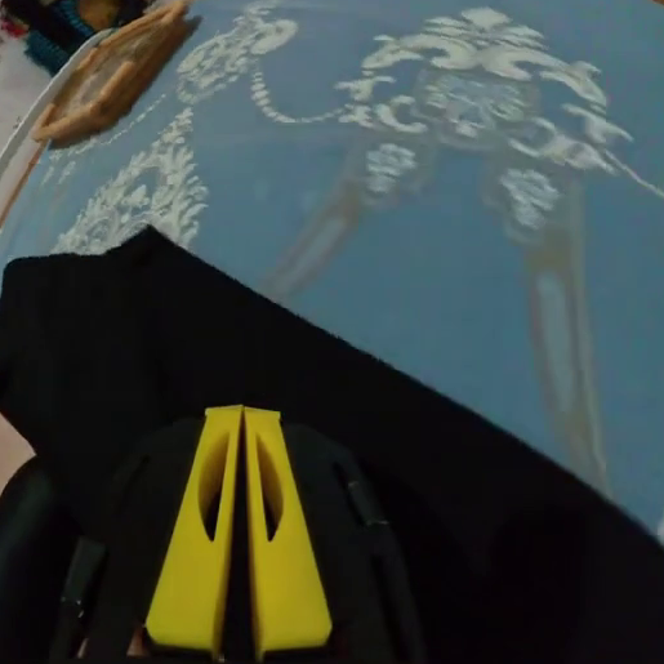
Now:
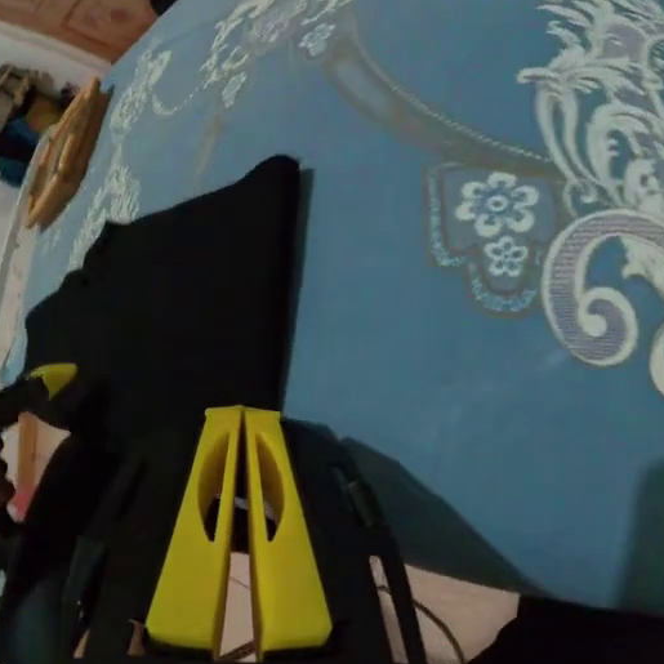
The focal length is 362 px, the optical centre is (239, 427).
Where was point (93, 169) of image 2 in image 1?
[141, 114]
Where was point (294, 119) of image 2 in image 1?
[459, 285]
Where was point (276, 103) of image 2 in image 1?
[441, 237]
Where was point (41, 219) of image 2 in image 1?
[55, 138]
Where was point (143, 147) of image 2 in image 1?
[224, 136]
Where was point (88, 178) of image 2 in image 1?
[130, 121]
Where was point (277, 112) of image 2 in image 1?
[439, 253]
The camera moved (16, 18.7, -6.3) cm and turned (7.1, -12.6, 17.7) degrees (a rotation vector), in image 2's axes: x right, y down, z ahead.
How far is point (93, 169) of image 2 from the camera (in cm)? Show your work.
In image 1: (141, 114)
Lens distortion: too large to triangulate
Depth by eye ≈ 90.7 cm
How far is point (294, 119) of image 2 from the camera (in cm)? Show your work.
In image 1: (459, 285)
Lens distortion: too large to triangulate
Depth by eye ≈ 32.7 cm
